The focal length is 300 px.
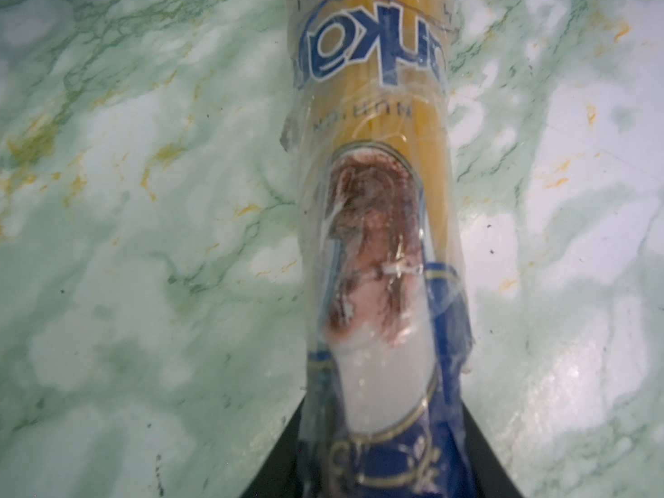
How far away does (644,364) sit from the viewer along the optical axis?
0.294 feet

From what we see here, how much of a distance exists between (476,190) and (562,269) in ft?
0.13

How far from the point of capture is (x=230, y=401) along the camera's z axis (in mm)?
119

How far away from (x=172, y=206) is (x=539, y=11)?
0.17 metres

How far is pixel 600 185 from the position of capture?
9.7 cm

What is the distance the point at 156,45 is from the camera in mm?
142

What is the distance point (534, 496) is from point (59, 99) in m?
0.23

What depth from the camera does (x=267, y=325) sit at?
11.9 centimetres

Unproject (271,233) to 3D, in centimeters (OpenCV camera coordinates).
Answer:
(-2.2, -0.6, 12.2)

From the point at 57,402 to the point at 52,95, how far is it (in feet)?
0.39

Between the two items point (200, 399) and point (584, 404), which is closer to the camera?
point (584, 404)

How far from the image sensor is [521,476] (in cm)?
9.6

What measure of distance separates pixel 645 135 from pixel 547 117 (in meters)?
0.04

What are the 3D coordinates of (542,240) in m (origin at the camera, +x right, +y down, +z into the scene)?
(0.077, -0.003, 0.100)

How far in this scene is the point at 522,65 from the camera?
0.351 feet

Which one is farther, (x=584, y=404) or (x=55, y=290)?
(x=55, y=290)

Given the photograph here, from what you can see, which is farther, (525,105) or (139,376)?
(139,376)

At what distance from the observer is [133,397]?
0.13 meters

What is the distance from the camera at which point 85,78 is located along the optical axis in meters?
0.15

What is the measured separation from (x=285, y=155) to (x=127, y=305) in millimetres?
80

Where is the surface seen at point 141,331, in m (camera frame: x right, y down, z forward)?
(-0.069, 0.028, 0.129)
